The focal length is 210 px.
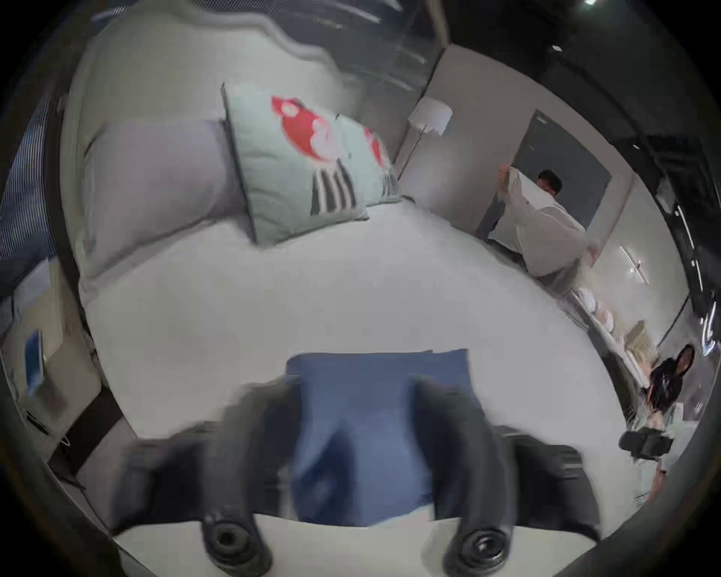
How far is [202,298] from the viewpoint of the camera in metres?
0.229

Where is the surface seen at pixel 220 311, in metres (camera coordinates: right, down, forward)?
(-0.174, 0.028, 0.227)

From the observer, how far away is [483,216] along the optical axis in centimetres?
235.0

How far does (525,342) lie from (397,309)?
35.5cm

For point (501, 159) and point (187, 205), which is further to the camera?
point (501, 159)

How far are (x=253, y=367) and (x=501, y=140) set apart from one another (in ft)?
10.226

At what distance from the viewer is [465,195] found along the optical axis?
7.637 ft

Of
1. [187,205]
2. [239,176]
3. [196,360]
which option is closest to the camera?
[196,360]

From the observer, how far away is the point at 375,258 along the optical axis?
0.464 metres

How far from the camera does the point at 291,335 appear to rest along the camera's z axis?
0.241 m

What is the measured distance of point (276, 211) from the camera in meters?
0.367

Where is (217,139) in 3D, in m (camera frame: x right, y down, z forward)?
(-0.307, -0.317, 0.314)

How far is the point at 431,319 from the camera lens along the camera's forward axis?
36.0 centimetres

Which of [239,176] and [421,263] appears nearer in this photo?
[239,176]

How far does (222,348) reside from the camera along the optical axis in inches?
7.59

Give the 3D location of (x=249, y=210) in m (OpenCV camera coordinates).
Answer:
(-0.208, -0.146, 0.348)

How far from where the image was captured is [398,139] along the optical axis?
209.5cm

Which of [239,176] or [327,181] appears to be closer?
[239,176]

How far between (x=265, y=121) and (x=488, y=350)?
25.23 inches

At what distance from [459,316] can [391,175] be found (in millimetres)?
775

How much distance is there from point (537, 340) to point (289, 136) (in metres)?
0.787

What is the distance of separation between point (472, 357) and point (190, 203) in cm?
58.9

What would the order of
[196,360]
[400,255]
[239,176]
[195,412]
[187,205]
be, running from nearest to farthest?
[195,412]
[196,360]
[187,205]
[239,176]
[400,255]
